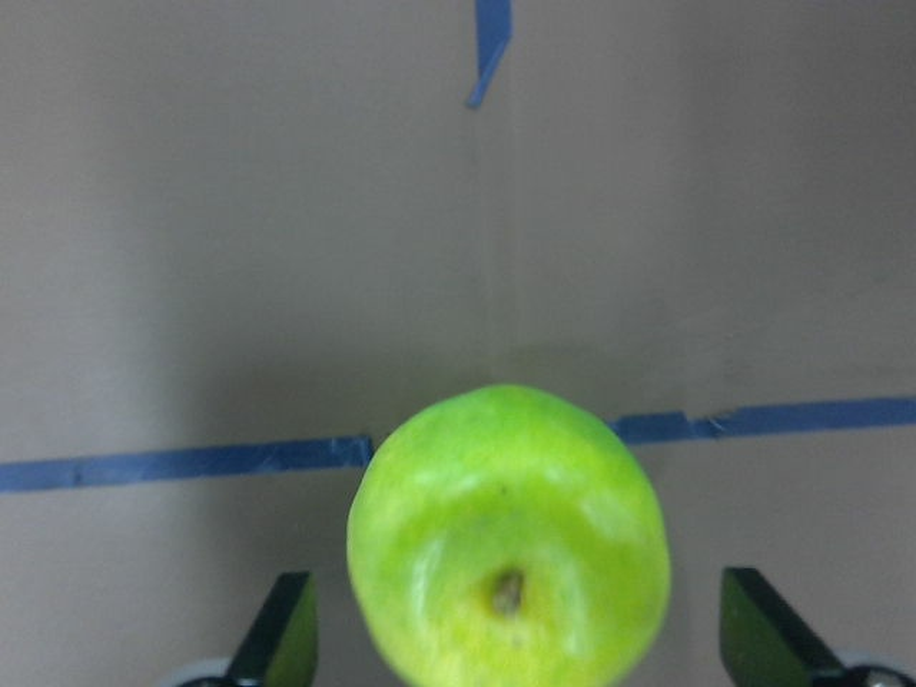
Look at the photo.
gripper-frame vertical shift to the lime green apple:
1.6 centimeters up
